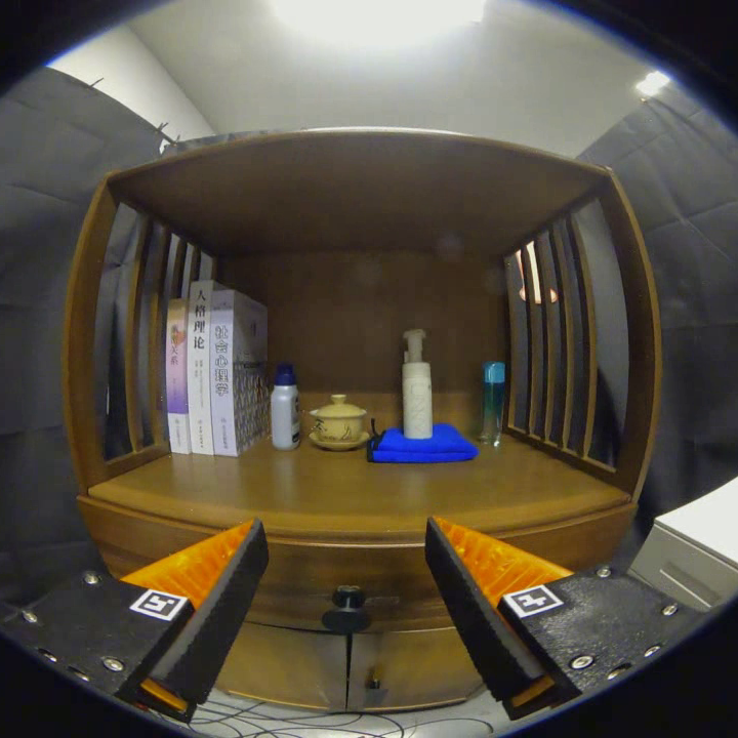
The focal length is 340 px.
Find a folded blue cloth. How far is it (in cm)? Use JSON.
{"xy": [423, 446], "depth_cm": 41.1}
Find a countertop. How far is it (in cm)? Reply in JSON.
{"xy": [354, 492], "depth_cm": 31.8}
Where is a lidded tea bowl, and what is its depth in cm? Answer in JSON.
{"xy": [339, 423], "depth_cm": 44.8}
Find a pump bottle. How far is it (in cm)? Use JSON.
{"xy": [416, 387], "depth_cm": 47.7}
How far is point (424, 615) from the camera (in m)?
0.22
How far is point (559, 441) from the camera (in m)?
0.37
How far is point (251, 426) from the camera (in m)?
0.48
